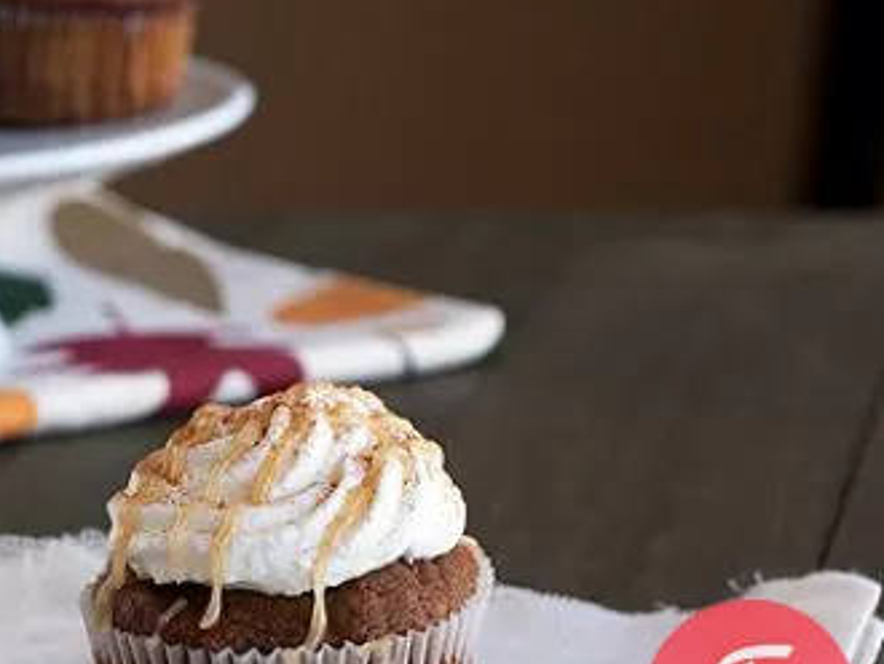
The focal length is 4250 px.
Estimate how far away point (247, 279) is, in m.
1.132
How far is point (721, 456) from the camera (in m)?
0.939
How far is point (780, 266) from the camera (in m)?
1.153
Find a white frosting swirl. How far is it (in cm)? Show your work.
Position in the image: (287, 496)
Edge pixels: (111, 515), (448, 477)
Size in pixels = sqrt((448 - 111)^2 + (515 - 477)^2) = 339 px
Physical size ≈ 5.7 cm
Distance = focal length * physical size / size in pixels = 4250 * 5.7 / 339 = 71.5 cm
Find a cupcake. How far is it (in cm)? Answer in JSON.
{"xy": [290, 603], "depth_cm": 71.3}
